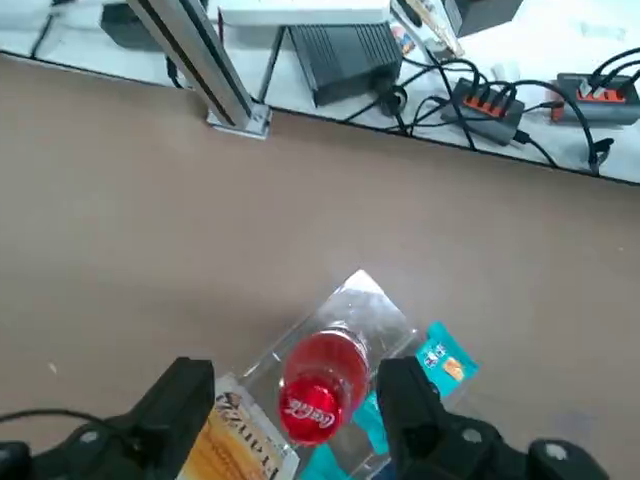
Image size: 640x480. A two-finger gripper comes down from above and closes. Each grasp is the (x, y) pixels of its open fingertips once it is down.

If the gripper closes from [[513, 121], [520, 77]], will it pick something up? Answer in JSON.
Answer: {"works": true}

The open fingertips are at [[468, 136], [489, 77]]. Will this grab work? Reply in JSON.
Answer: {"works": true}

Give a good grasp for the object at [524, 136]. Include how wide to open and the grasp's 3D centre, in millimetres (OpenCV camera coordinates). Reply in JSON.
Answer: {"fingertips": [[507, 74], [524, 120]], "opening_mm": 63, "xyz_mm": [240, -184, 478]}

